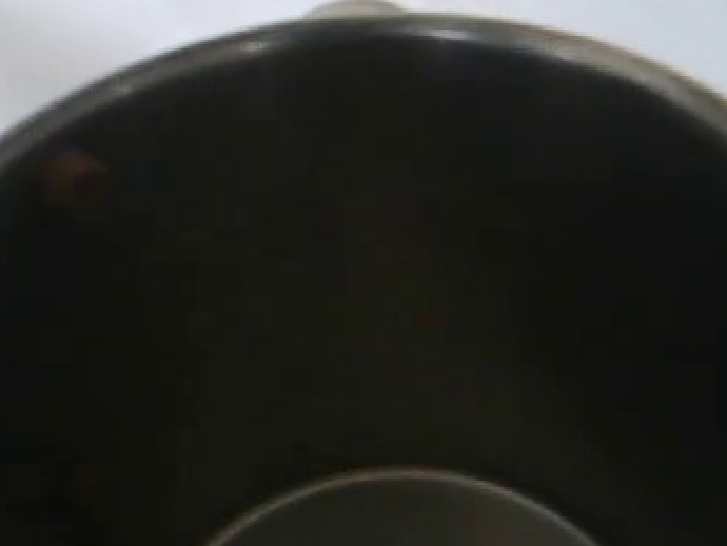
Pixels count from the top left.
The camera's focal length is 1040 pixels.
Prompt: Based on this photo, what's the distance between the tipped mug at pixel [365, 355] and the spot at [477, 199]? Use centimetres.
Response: 2.8

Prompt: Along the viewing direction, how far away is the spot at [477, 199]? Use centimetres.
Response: 11.6

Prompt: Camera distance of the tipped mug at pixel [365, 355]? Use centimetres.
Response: 13.3

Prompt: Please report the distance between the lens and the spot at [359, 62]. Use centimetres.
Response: 10.9

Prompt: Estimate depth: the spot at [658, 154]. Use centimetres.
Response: 10.0

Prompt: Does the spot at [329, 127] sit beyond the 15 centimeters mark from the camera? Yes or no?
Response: No

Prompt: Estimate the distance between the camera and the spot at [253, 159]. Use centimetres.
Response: 11.4

